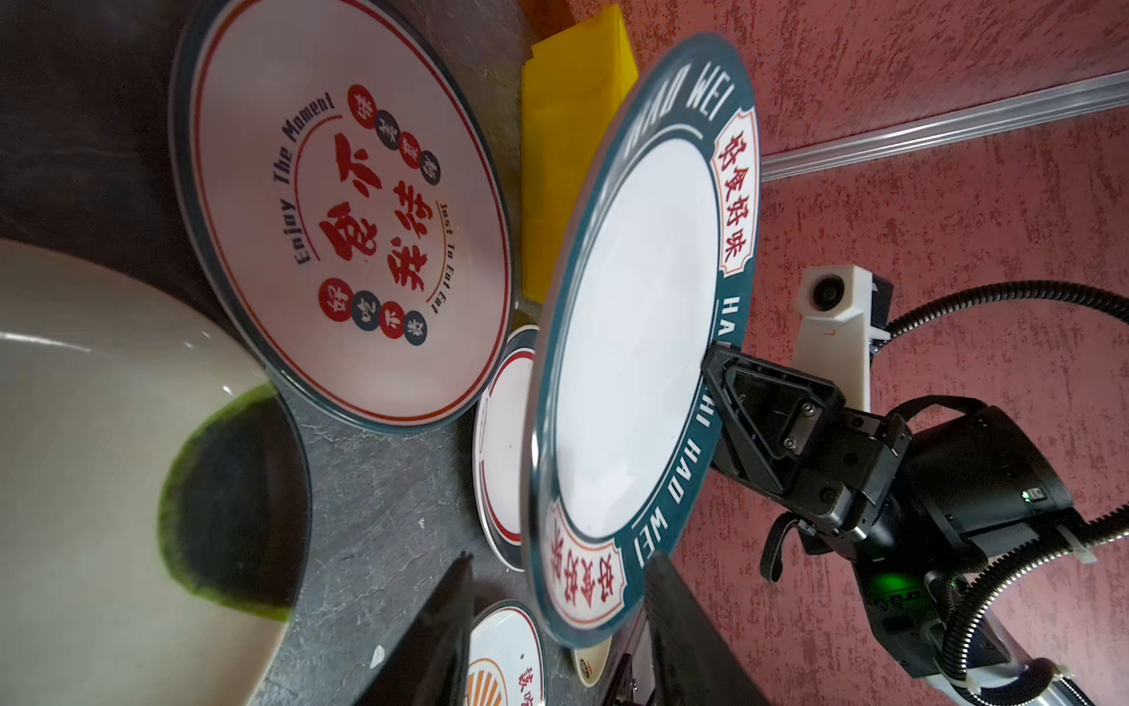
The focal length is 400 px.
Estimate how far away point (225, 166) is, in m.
0.137
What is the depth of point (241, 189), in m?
0.144
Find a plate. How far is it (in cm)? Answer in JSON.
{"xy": [652, 280], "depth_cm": 13.7}
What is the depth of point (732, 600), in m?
0.740
